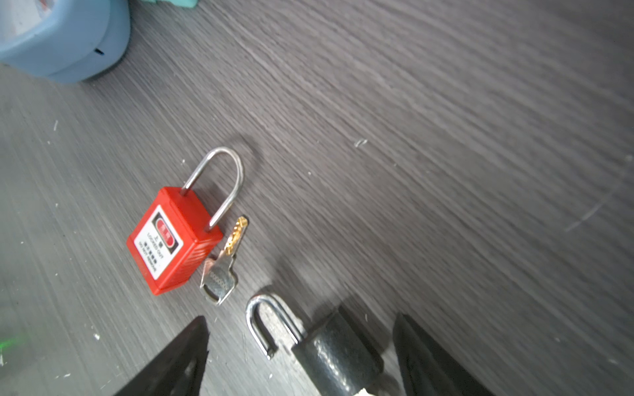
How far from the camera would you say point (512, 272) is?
0.085m

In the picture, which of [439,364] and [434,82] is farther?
[434,82]

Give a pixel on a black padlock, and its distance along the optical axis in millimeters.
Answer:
(337, 356), 97 millimeters

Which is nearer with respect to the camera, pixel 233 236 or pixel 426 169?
pixel 426 169

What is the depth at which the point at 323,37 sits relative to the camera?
11.2 cm

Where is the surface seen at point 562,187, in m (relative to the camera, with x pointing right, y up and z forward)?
(0.094, 0.004, 0.080)

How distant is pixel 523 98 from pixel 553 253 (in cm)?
5.5

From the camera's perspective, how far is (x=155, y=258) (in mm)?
125

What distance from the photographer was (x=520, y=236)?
0.276 ft

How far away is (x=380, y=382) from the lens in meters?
0.102

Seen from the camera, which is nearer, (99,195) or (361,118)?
(361,118)

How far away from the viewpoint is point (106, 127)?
174 mm

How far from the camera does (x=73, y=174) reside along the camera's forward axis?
0.191m

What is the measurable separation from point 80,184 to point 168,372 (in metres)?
0.199

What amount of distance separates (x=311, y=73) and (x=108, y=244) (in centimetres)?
19.0

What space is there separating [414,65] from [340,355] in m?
0.123

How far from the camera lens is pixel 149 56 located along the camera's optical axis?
0.157 meters

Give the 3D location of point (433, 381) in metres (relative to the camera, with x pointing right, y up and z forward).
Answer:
(0.040, -0.052, 0.068)
